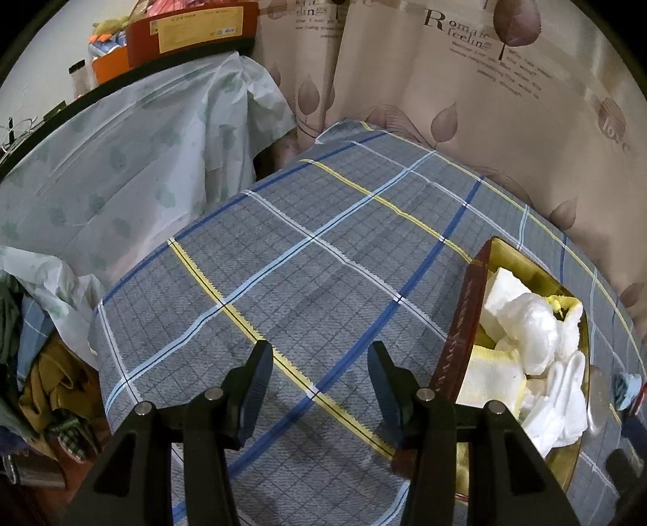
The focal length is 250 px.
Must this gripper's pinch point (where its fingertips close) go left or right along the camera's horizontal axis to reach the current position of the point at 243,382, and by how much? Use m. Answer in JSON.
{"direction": "left", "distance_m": 0.028}

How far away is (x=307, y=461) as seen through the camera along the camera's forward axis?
5.20 inches

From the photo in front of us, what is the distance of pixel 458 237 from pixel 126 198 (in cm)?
69.1

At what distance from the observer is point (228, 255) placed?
0.223m

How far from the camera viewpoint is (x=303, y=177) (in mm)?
303

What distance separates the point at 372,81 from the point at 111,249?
72.3 centimetres

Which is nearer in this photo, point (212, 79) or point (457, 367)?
point (457, 367)

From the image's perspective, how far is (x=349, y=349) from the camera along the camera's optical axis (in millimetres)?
182

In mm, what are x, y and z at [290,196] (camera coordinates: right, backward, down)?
(-35, -279, -96)

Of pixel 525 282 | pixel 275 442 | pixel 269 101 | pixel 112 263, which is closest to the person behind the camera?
pixel 275 442

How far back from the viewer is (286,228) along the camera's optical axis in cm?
24.9

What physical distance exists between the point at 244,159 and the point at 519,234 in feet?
2.331

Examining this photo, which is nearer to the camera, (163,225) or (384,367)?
(384,367)

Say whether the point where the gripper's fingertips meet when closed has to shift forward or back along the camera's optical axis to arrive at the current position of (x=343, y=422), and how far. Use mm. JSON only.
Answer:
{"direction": "forward", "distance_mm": 20}

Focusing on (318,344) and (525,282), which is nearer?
(318,344)

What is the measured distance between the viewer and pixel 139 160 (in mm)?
426

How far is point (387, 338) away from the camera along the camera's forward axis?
0.620 feet

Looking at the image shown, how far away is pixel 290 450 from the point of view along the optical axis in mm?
135

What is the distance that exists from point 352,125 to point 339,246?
0.341 metres

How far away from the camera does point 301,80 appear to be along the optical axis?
37.0 centimetres

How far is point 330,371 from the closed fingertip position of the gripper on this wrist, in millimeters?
52

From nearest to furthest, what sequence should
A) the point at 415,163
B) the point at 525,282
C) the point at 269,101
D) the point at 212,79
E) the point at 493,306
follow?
the point at 493,306
the point at 525,282
the point at 415,163
the point at 212,79
the point at 269,101

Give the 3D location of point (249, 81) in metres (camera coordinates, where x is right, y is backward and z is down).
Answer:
(-0.193, -0.501, -0.538)

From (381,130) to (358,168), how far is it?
0.190m

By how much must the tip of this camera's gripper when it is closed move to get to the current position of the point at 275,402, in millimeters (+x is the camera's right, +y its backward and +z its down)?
(-30, -24, 51)

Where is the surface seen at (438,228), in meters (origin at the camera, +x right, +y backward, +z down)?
(0.143, -0.269, -0.061)

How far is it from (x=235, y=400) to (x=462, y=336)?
16.2 centimetres
